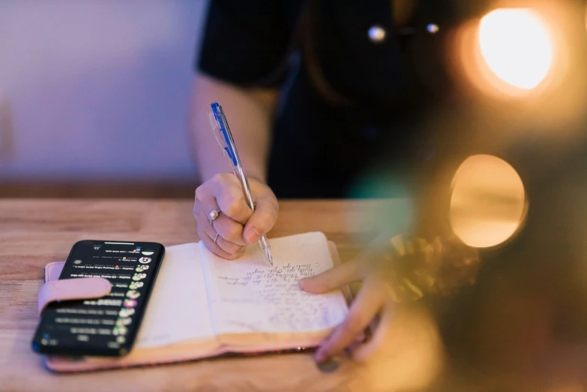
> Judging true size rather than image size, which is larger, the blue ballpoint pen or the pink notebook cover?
the pink notebook cover
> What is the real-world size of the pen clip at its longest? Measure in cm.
4.0 centimeters
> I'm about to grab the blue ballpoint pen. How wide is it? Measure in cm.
0.9 centimeters
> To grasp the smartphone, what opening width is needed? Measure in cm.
7.4 centimeters
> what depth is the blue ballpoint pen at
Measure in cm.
64.8 centimeters
